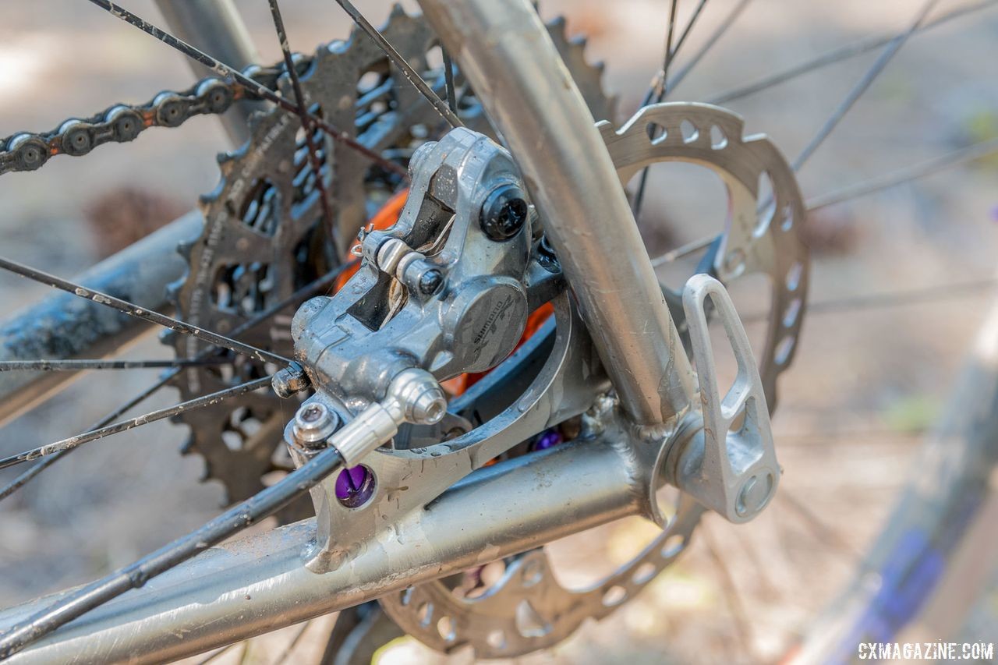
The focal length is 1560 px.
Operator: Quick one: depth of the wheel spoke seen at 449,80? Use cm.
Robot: About 37.8 cm
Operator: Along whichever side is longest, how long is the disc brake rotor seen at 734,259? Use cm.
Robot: About 14.9 cm
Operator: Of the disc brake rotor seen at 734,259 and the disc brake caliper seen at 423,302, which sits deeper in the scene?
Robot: The disc brake rotor
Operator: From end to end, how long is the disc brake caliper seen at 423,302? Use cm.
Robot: About 9.1 cm
